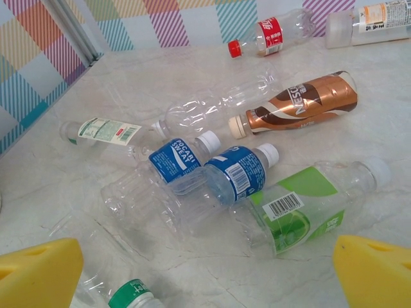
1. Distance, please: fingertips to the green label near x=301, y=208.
16.0 centimetres.
